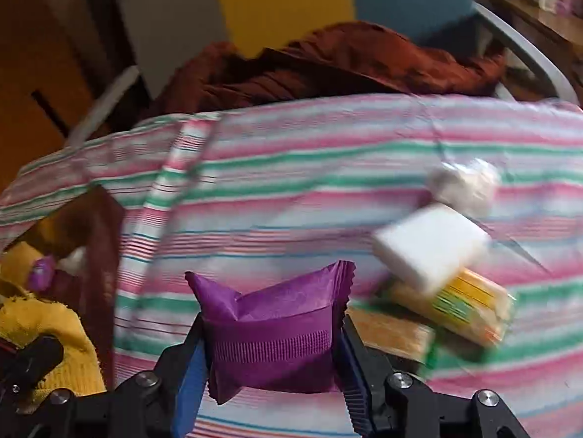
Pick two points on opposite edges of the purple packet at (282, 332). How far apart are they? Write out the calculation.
True span ≈ 4.6 cm
Edges: (204, 338), (341, 328)
Span in the image = √((341 - 204)² + (338 - 328)²) = 137 px
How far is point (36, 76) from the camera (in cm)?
87.7
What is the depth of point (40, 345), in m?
0.118
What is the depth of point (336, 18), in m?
0.680
